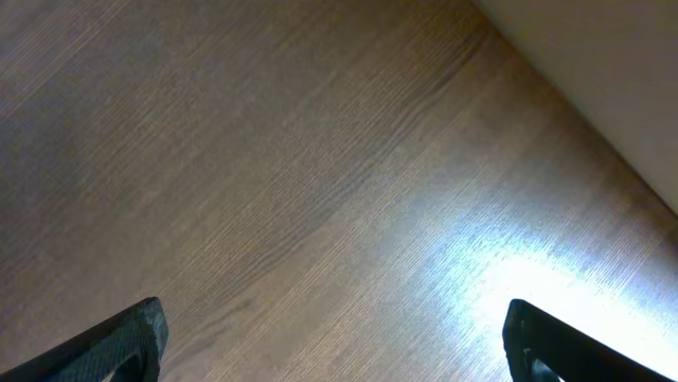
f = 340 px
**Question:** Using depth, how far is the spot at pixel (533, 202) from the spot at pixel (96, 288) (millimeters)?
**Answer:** Somewhere around 437 millimeters.

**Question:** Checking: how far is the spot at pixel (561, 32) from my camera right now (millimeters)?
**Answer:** Its depth is about 304 millimeters.

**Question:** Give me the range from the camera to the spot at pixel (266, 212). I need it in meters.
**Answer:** 0.329 meters, roughly.

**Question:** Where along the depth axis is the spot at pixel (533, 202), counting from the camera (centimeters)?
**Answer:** 36.2 centimeters.

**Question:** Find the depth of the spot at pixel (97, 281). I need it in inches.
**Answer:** It's roughly 12.2 inches from the lens.

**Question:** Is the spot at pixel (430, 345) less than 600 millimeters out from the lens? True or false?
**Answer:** true

